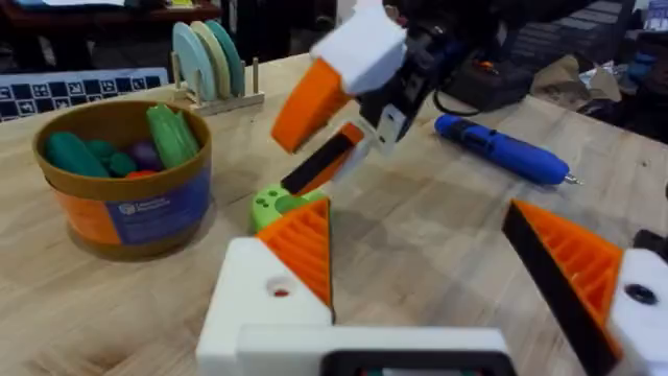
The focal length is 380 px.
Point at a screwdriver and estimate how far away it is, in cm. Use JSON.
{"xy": [501, 148], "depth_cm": 56.1}
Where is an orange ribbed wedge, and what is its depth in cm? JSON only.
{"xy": [304, 245], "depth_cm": 13.2}
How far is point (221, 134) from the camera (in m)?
0.545
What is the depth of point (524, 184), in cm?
55.3
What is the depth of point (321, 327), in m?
0.093
